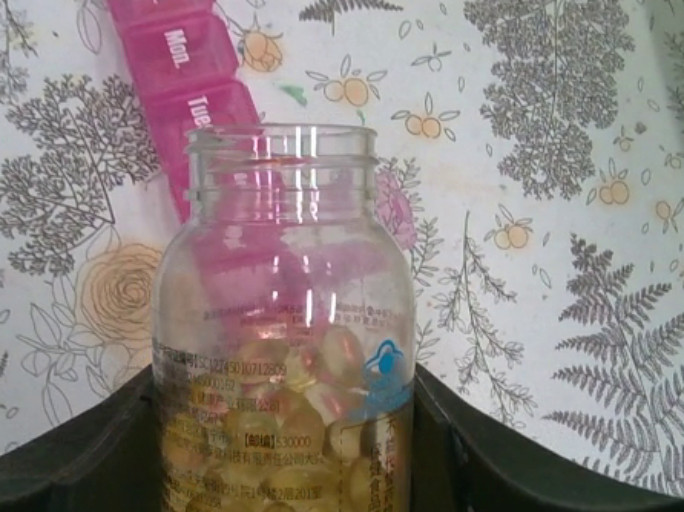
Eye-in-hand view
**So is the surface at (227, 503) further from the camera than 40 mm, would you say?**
Yes

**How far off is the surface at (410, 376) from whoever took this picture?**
112 mm

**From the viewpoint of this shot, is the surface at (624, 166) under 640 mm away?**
Yes

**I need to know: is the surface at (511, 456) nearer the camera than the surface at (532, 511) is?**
No

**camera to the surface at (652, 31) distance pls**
321 mm

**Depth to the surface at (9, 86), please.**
226 mm

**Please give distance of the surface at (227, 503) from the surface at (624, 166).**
265 mm

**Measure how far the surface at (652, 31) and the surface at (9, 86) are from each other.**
303 mm

